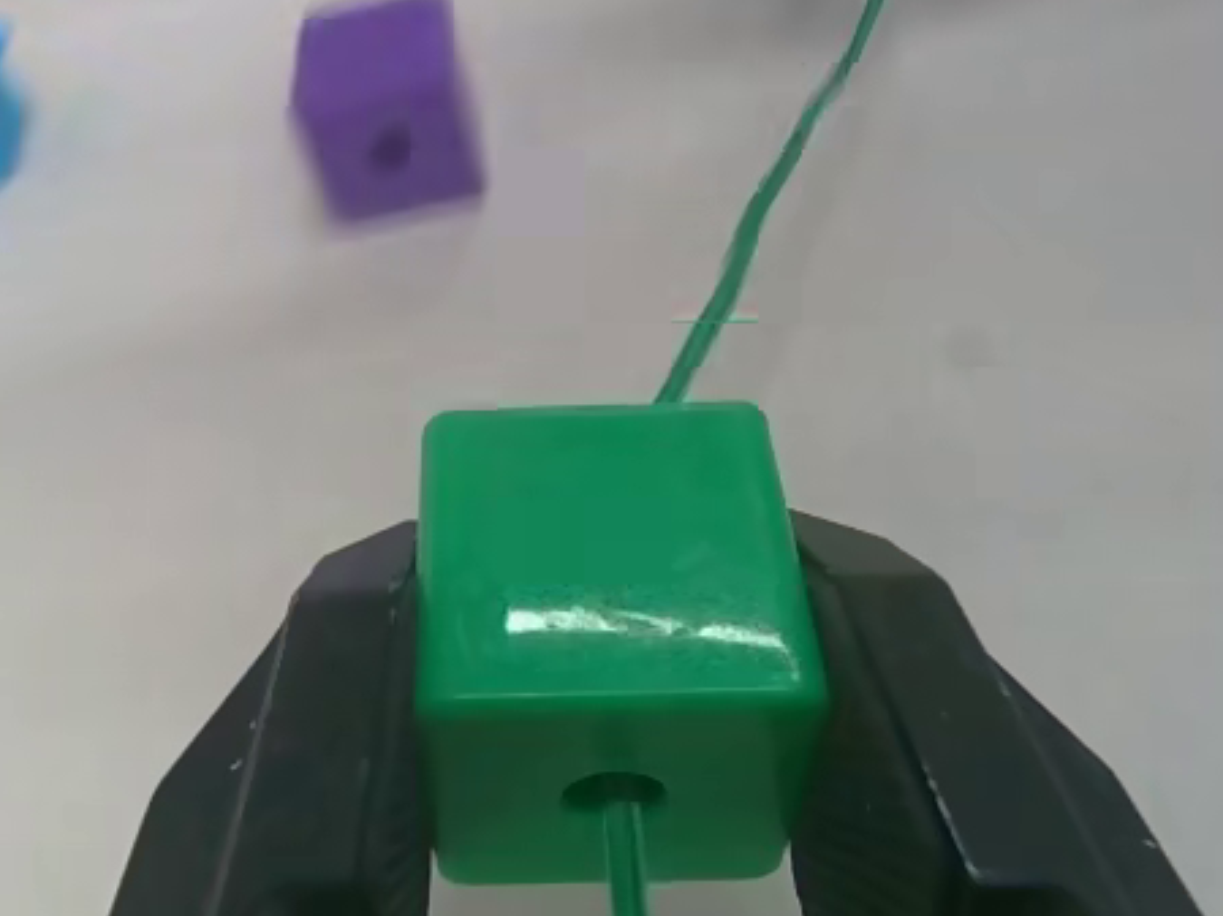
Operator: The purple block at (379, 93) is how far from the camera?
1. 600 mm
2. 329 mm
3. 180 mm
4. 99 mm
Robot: 3. 180 mm
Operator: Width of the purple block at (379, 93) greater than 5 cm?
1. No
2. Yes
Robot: 1. No
